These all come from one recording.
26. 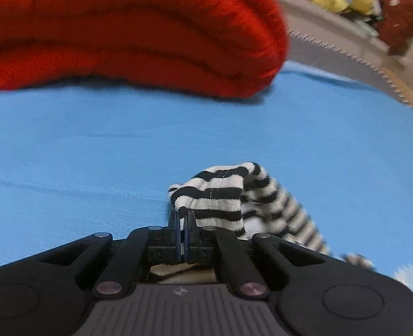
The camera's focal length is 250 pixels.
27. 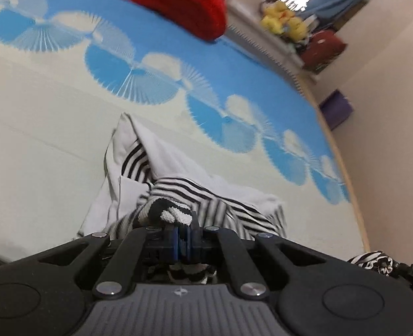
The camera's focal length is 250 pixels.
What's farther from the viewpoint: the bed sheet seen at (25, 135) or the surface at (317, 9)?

the surface at (317, 9)

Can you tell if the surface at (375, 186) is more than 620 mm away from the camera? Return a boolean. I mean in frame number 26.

false

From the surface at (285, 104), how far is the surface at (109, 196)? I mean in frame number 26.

approximately 339 mm

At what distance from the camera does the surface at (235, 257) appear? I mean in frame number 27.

approximately 81 mm

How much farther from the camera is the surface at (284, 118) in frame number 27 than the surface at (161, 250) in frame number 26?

946 mm

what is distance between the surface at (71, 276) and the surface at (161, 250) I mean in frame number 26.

approximately 44 mm

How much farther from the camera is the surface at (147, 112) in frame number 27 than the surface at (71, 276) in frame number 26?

478 mm

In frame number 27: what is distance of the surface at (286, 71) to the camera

approximately 1553 mm

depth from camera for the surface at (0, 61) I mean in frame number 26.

approximately 223 mm

